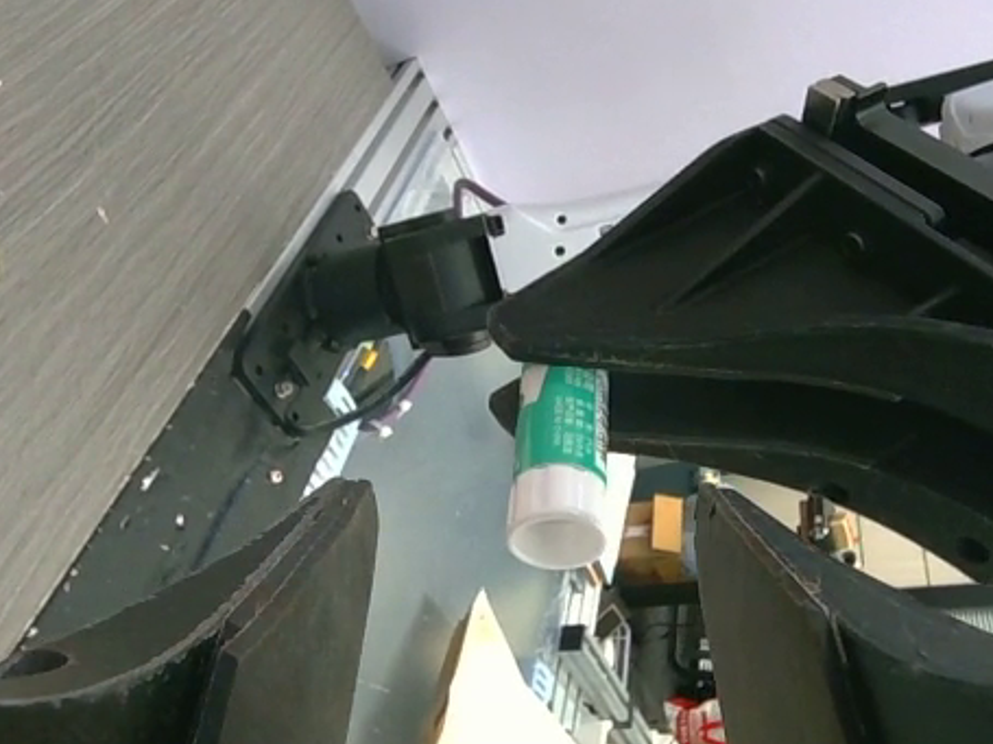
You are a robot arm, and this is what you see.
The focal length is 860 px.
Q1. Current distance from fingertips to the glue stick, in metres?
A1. roughly 0.015 meters

